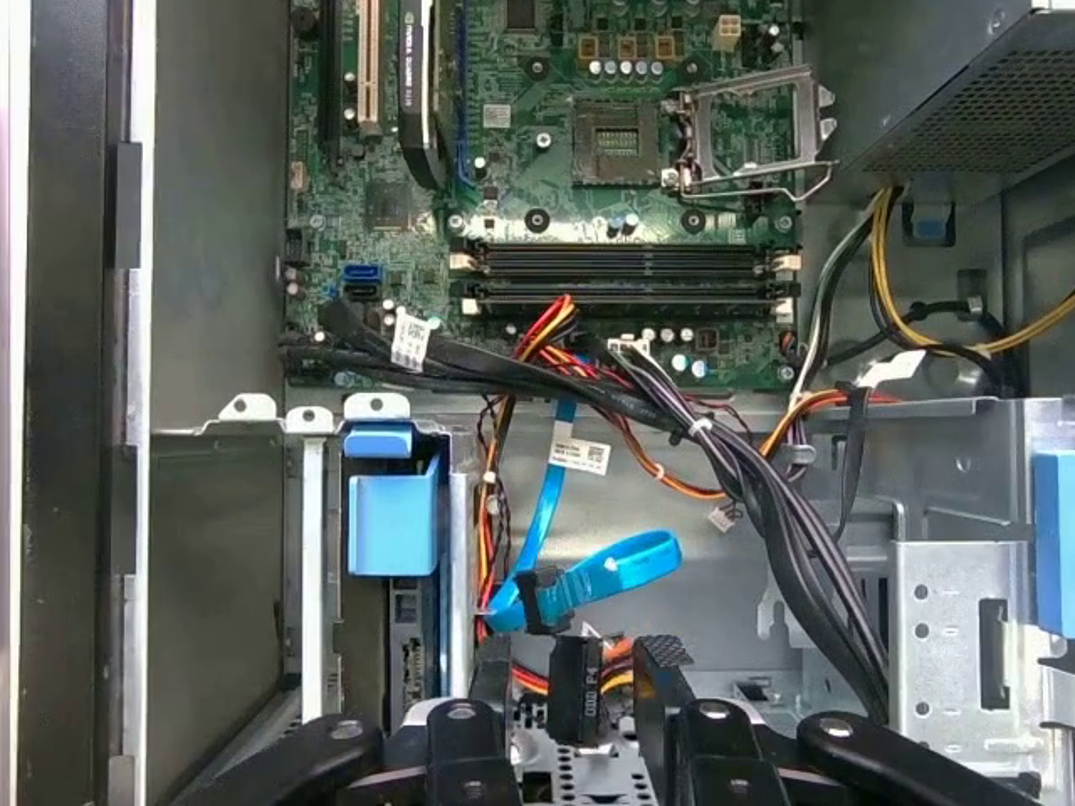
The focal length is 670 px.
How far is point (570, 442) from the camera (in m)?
0.28
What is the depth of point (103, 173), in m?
0.16
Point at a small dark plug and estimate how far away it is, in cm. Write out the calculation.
Position in the image: (573, 685)
Endpoints: (576, 635), (576, 746)
Apparent span = 746 - 635 = 111 px
Actual span: about 2.4 cm
Distance from the camera = focal length * actual span / apparent span = 670 * 2.4 / 111 = 14.5 cm
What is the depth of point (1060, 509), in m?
0.16
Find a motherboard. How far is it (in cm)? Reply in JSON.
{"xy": [555, 187], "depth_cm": 32.0}
